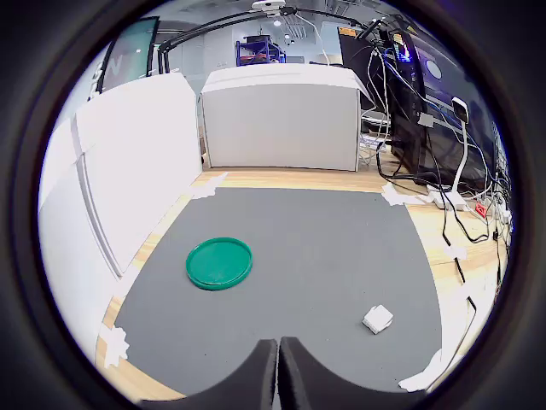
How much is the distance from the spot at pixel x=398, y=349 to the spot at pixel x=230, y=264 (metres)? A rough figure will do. 0.23 m.
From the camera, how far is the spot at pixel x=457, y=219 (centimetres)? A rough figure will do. 31 cm.
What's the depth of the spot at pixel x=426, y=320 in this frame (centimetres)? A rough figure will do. 17 cm.
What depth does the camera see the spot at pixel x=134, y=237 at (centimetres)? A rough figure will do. 30 cm.
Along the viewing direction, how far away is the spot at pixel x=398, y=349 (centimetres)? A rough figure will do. 16 cm.
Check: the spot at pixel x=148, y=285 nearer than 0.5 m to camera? Yes.
